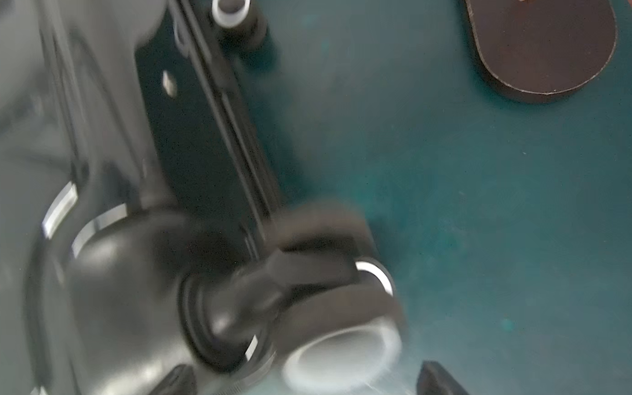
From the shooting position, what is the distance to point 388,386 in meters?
0.297

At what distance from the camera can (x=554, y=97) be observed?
0.319 meters

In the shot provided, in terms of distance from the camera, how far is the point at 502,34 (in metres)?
0.328

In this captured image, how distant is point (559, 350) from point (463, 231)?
0.401 feet

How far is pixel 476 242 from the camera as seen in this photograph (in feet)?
1.025

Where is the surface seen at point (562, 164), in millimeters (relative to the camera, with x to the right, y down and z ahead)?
(233, -28, 314)

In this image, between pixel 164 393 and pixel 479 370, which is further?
pixel 479 370

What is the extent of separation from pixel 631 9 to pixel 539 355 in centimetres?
32.1

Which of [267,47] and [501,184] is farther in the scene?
[267,47]

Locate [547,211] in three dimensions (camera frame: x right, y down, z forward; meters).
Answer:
(0.217, 0.014, 0.308)

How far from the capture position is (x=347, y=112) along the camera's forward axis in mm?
358

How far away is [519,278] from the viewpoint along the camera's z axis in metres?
0.300

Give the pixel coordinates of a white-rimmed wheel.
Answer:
(338, 357)

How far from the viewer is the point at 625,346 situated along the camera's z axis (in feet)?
0.912

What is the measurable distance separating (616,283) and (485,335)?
11.7 cm

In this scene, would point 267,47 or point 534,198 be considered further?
point 267,47

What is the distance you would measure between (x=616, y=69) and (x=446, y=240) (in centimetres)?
21.8

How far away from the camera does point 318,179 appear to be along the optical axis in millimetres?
348
